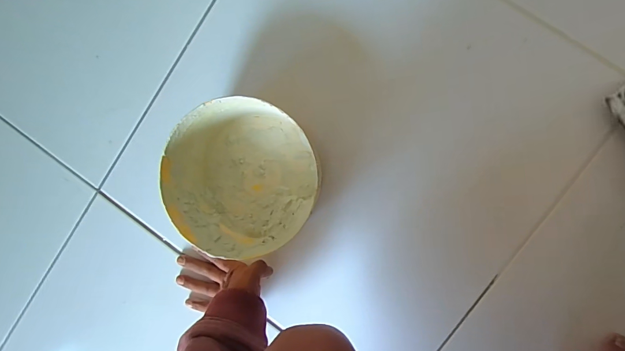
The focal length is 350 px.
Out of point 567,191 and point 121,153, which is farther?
point 121,153

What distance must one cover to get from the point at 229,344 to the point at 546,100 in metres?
0.462

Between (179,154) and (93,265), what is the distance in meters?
0.364

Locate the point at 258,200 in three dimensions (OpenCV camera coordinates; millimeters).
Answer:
(-71, 33, 458)

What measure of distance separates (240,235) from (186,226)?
7.4 cm

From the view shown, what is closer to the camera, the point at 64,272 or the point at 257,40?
the point at 257,40

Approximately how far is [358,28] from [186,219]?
31.8 centimetres

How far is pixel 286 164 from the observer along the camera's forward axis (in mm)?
450

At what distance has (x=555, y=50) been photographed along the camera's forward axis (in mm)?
406

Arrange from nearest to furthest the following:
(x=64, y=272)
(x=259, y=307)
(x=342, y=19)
(x=259, y=307), (x=342, y=19), (x=64, y=272)

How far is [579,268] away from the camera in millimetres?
434

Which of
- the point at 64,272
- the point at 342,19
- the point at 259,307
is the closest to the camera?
the point at 259,307

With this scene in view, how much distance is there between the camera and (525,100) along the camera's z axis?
1.431 ft

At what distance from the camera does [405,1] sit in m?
0.440

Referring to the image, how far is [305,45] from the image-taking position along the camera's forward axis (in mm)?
451

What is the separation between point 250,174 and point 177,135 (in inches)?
4.43

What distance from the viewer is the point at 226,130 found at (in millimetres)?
448

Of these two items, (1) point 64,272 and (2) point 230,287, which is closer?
(2) point 230,287

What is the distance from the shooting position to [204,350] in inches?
13.25

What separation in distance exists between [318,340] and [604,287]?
37.7 centimetres

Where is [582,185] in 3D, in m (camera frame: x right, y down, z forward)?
(0.329, 0.012, 0.426)

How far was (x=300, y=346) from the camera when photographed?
275 millimetres

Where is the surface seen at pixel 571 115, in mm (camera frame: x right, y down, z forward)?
(310, -72, 417)
